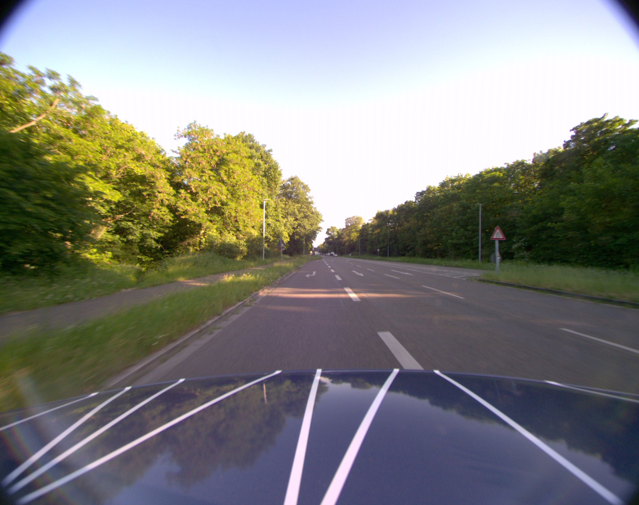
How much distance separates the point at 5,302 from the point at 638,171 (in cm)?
3517

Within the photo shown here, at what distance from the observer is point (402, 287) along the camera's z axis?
35.8 feet

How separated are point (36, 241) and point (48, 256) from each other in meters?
1.02

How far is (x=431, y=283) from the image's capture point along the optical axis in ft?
40.6

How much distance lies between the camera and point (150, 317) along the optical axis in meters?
4.37

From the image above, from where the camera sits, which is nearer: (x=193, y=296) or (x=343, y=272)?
(x=193, y=296)

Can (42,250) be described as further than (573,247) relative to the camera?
No

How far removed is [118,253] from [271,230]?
2043 cm

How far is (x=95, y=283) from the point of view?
817 cm

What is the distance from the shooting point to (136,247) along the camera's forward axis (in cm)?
2134

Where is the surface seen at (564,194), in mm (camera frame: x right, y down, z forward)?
(25441, -5978, 23791)

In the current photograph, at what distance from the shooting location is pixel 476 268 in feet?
84.4

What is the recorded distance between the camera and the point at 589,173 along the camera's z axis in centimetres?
1956

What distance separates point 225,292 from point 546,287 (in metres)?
11.7

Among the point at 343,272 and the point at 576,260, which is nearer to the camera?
the point at 343,272

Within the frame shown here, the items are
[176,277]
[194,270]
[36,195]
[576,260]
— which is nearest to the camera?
[36,195]

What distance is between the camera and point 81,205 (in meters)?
7.44

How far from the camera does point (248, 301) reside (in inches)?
303

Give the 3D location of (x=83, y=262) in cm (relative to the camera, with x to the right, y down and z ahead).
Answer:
(-818, 35, 790)

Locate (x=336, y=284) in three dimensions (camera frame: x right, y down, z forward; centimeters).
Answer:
(93, 174, 1222)

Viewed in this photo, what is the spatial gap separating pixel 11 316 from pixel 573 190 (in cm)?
3415

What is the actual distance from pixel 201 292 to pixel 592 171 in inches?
1201

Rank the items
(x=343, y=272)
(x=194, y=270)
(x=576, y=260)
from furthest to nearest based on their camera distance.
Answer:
1. (x=576, y=260)
2. (x=343, y=272)
3. (x=194, y=270)
